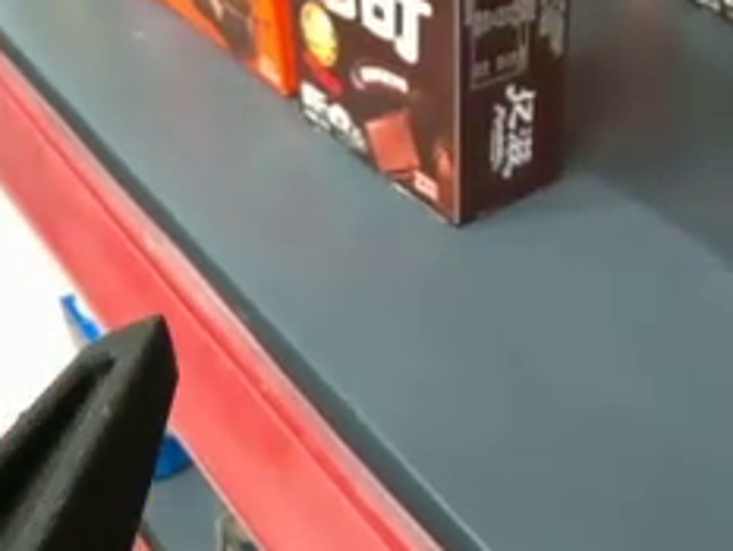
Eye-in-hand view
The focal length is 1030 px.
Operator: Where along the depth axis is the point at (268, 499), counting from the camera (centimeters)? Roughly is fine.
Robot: approx. 33 cm
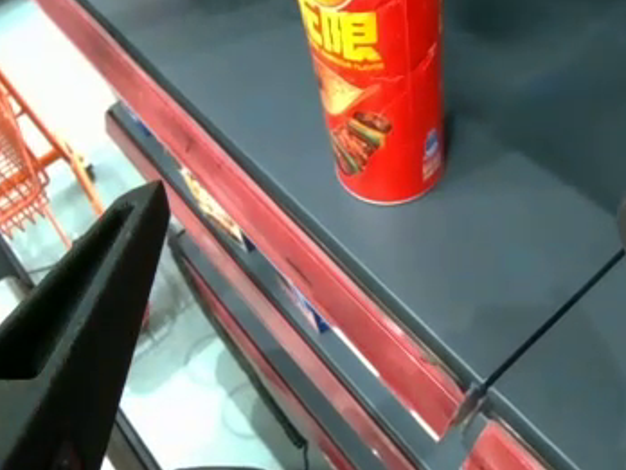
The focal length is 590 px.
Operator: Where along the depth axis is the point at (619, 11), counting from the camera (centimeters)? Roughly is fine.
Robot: approx. 40 cm
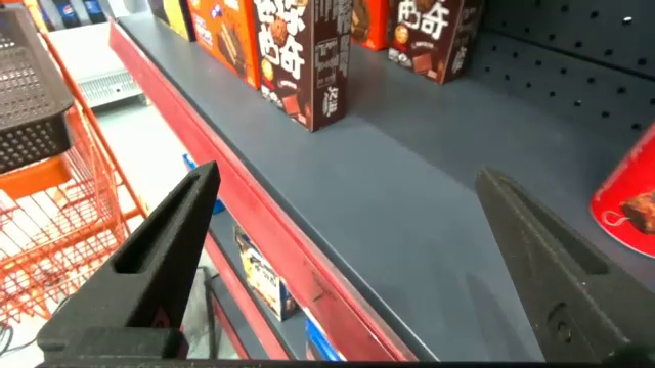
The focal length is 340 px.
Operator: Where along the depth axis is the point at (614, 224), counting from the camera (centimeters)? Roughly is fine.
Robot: approx. 24 cm
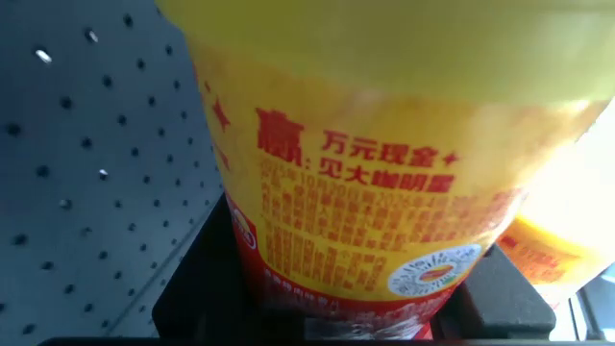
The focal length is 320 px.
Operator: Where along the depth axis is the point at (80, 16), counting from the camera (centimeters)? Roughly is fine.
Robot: approx. 16 cm
